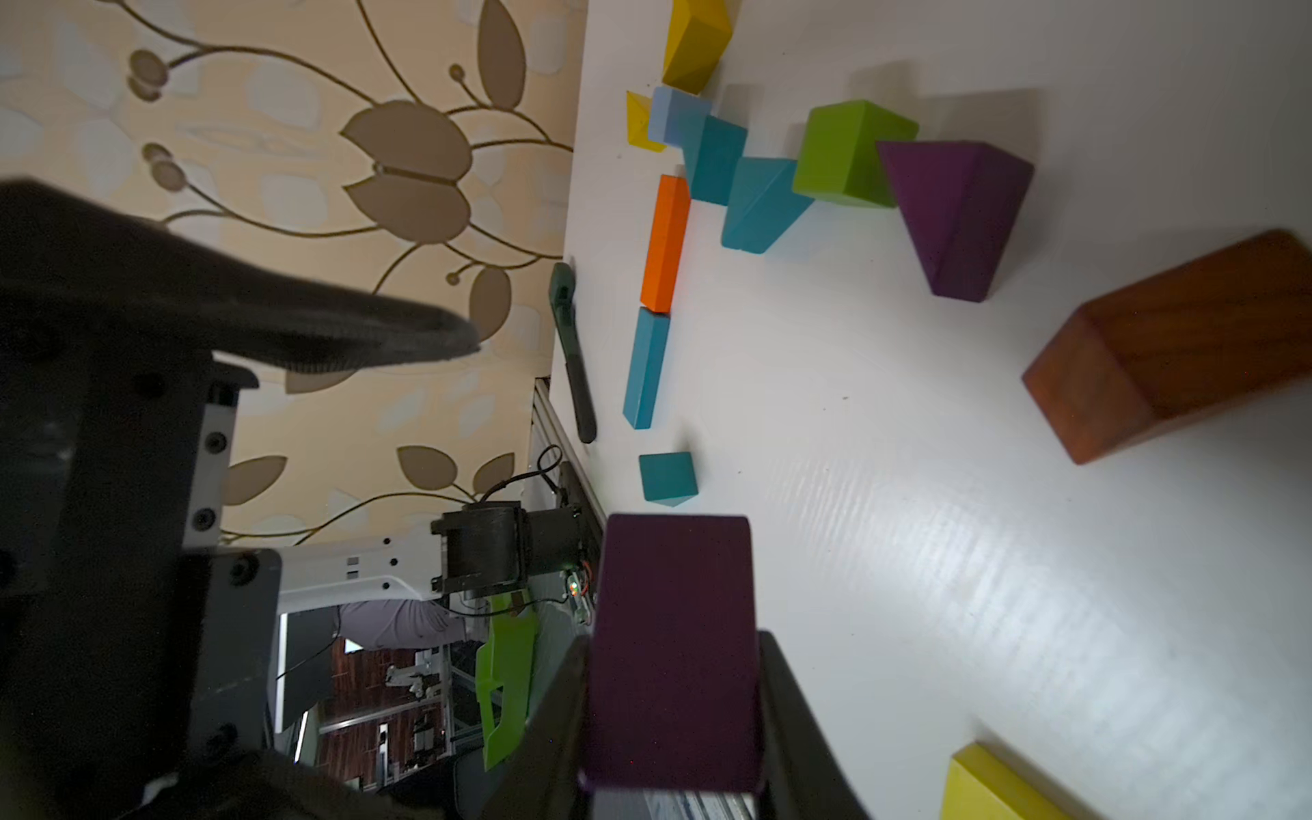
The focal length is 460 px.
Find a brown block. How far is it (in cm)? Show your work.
Location: (1170, 355)
Edge pixels: (1151, 276), (1205, 415)
Size in the image = √((1205 − 1151)² + (415 − 276)²) = 149 px
Actual size ≈ 3.0 cm
Distance from the camera = focal length × actual size ÷ size in the image = 460 × 3.0 ÷ 149 = 9.3 cm
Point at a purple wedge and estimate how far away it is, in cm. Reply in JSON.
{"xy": [674, 625], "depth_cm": 8.4}
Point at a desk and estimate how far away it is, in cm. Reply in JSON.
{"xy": [923, 532], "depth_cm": 17.0}
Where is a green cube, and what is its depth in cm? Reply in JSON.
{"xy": [849, 153], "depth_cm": 16.3}
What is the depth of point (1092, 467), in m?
0.13
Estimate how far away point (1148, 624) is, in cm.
11.9
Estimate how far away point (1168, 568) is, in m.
0.12
